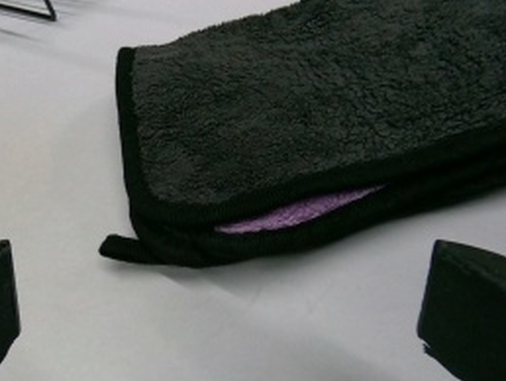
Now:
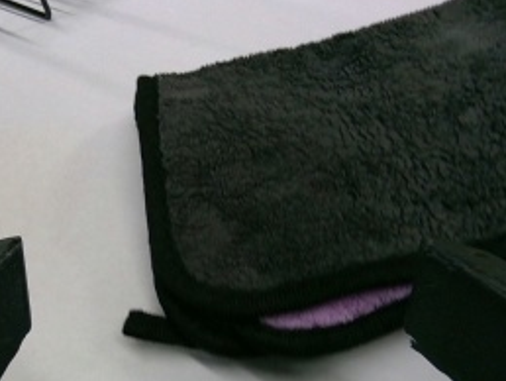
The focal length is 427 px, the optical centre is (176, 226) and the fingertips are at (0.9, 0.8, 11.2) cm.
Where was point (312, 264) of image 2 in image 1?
[262, 179]
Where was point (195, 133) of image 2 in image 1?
[163, 83]
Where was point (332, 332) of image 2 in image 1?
[279, 234]
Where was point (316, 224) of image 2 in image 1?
[269, 149]
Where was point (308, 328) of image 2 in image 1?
[257, 231]
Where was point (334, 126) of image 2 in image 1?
[291, 70]
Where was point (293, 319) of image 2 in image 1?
[243, 226]
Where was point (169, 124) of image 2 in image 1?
[141, 78]
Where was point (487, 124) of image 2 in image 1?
[435, 54]
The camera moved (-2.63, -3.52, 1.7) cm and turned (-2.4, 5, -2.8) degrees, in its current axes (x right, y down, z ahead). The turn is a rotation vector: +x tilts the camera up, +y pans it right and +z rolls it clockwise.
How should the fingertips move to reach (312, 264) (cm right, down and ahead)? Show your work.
Same point in image 1: (262, 179)
Lens distortion: small
Corrected for the turn = (262, 179) rotated by (2.4, -5, 2.8) degrees = (227, 165)
Shift in y = 165 − 264 = -99 px
Pixels from centre = 165 − 226 = -61 px
Depth = (focal length × move down − pixels from centre × move ahead) ÷ shift = (427 × (-3.52) − (-61) × 1.7) ÷ (-99) = (-1503.04 − (-103.7)) ÷ (-99) = -1399.34 ÷ (-99) = 14.1 cm
Right of the camera = (x − centre x) × depth ÷ focal length = (312 − 176) × 14.1 ÷ 427 = 4.5 cm
Down from the camera = (y − centre y) × depth ÷ focal length = (264 − 226) × 14.1 ÷ 427 = 1.3 cm
From the fingertips = (right, down, depth) − fingertips = (4.5, 1.3, 14.1) − (0.9, 0.8, 11.2) = (3.6, 0.5, 2.9) cm
Would the fingertips close on that exact spot? no
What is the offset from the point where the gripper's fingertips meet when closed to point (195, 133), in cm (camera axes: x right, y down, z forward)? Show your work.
Same point in image 1: (163, 83)
Lens distortion: small
Corrected for the turn = (163, 83) rotated by (2.4, -5, 2.8) degrees = (133, 61)
Shift in y = 61 − 133 = -72 px
Pixels from centre = 61 − 226 = -165 px
Depth = (focal length × move down − pixels from centre × move ahead) ÷ shift = (427 × (-3.52) − (-165) × 1.7) ÷ (-72) = (-1503.04 − (-280.5)) ÷ (-72) = -1222.54 ÷ (-72) = 17.0 cm
Right of the camera = (x − centre x) × depth ÷ focal length = (195 − 176) × 17.0 ÷ 427 = 0.8 cm
Down from the camera = (y − centre y) × depth ÷ focal length = (133 − 226) × 17.0 ÷ 427 = -3.7 cm
From the fingertips = (right, down, depth) − fingertips = (0.8, -3.7, 17.0) − (0.9, 0.8, 11.2) = (-0.1, -4.5, 5.8) cm
Would the fingertips close on that exact spot? no
